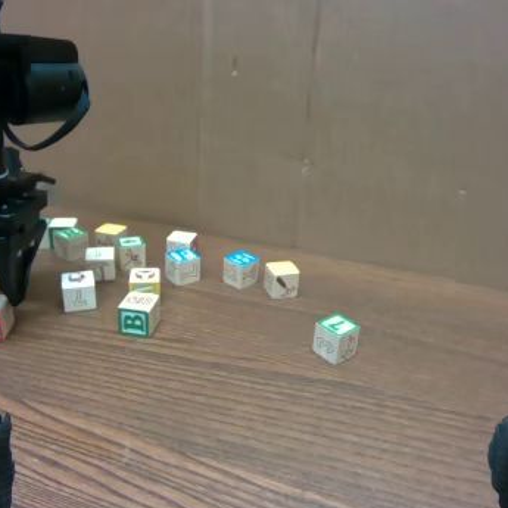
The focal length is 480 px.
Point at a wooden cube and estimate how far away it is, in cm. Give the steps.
Location: (140, 308)
Opposite edges: (139, 293), (139, 336)
Apparent span = 336 - 293 = 43 px
Physical span ≈ 3.9 cm
Depth = focal length * physical span / apparent span = 480 * 3.9 / 43 = 43.5 cm
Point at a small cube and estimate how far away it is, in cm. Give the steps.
Location: (336, 330)
Opposite edges: (332, 362), (339, 316)
Apparent span = sqrt((339 - 332)^2 + (362 - 316)^2) = 47 px
Physical span ≈ 4.2 cm
Depth = focal length * physical span / apparent span = 480 * 4.2 / 47 = 42.9 cm
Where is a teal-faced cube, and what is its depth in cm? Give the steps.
Location: (242, 262)
Opposite edges: (241, 251), (241, 287)
Apparent span = 287 - 251 = 36 px
Physical span ≈ 4.1 cm
Depth = focal length * physical span / apparent span = 480 * 4.1 / 36 = 54.7 cm
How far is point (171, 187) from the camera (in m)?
0.69
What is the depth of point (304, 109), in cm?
58.5
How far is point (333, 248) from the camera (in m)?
0.64
